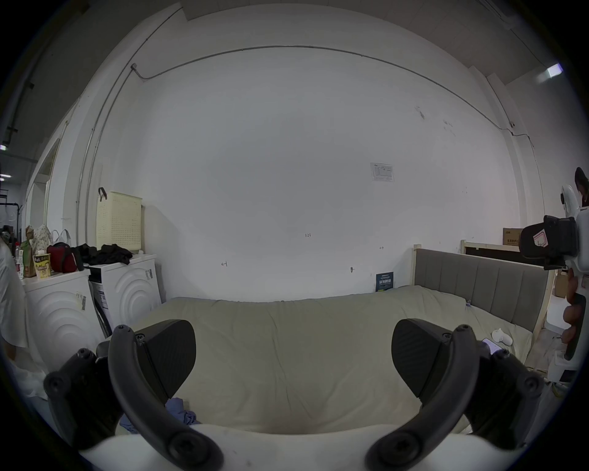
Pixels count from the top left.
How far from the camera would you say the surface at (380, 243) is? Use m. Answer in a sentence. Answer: It's about 1.30 metres away.
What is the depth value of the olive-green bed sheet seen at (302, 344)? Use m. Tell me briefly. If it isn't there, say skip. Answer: About 0.66 metres.
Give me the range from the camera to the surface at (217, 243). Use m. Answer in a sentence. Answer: It's about 1.23 metres away.
